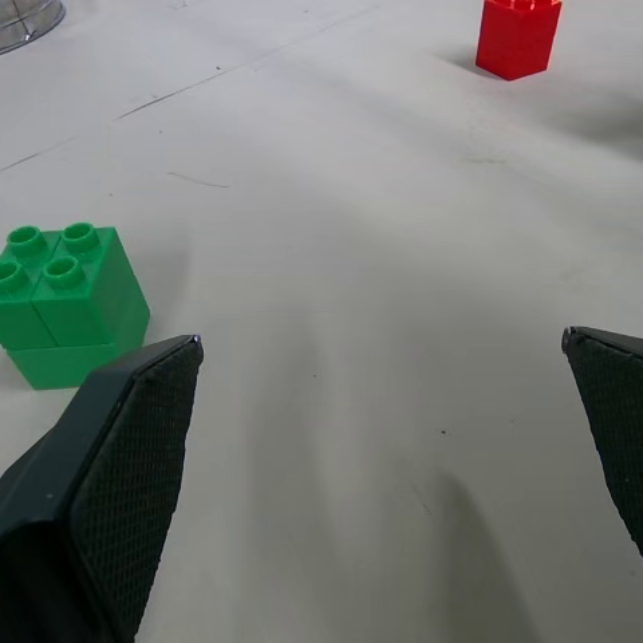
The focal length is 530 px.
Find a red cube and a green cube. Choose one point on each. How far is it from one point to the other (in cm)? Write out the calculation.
Red cube: pixel (517, 34), depth ≈ 27.5 cm
Green cube: pixel (60, 304), depth ≈ 13.6 cm
Gap in the image plane ≈ 22.3 cm
Depth gap = 27.5 - 13.6 = 13.9 cm
Distance = √(gap in the image plane² + depth gap²) = √(22.3² + 13.9²) = 26.3 cm
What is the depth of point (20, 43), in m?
0.358
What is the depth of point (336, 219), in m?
0.209
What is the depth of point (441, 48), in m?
0.326
